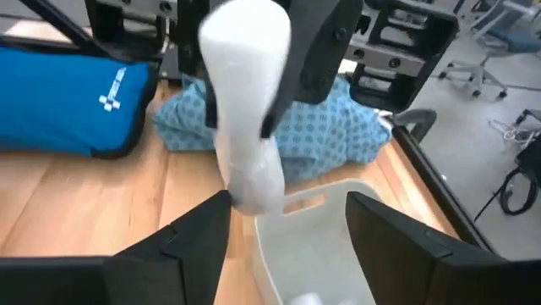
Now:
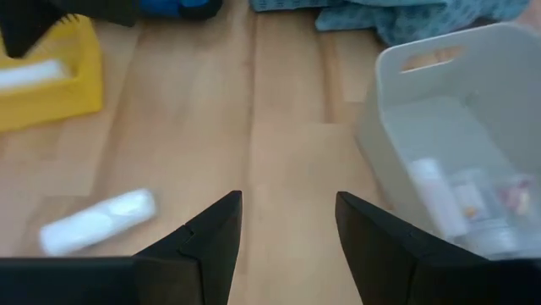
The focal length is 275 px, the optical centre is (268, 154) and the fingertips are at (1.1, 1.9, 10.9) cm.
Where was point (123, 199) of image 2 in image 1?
out of view
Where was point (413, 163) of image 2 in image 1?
[297, 298]
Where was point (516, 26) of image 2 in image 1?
[363, 182]
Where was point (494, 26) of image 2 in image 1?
[347, 181]
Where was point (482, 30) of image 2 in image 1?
[337, 183]
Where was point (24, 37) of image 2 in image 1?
out of view
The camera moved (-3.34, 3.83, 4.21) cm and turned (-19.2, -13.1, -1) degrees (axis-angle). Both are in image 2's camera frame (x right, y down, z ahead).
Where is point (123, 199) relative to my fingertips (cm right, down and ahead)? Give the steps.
Same point in image 1: out of view, so can't triangulate
Depth by eye ≈ 21.6 cm
Right of the camera = (x - centre x) · depth / focal length = (123 - 268) · 21.6 / 275 = -11.4 cm
Down from the camera = (y - centre y) · depth / focal length = (199 - 154) · 21.6 / 275 = 3.5 cm
From the fingertips = (right, down, depth) - fingertips = (-11.4, 3.5, 21.6) - (1.1, 1.9, 10.9) = (-12.5, 1.6, 10.7) cm
Between the fingers? no
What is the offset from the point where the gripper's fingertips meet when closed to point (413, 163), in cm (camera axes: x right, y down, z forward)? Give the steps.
Same point in image 1: (297, 298)
Lens distortion: small
Corrected for the turn = (297, 298) rotated by (19.2, 13.1, 1) degrees = (355, 199)
Parallax in x = 355 - 413 = -58 px
Pixels from centre = 355 - 268 = 87 px
Depth = (focal length · move right - pixels from centre · move ahead) / parallax = (275 · (-3.34) - 87 · 4.21) / (-58) = (-918.5 - 366.27) / (-58) = -1284.77 / (-58) = 22.2 cm
Right of the camera ≈ 11.9 cm
Down from the camera ≈ 0.8 cm
From the fingertips = (right, down, depth) - fingertips = (11.9, 0.8, 22.2) - (1.1, 1.9, 10.9) = (10.8, -1.1, 11.3) cm
Between the fingers? no
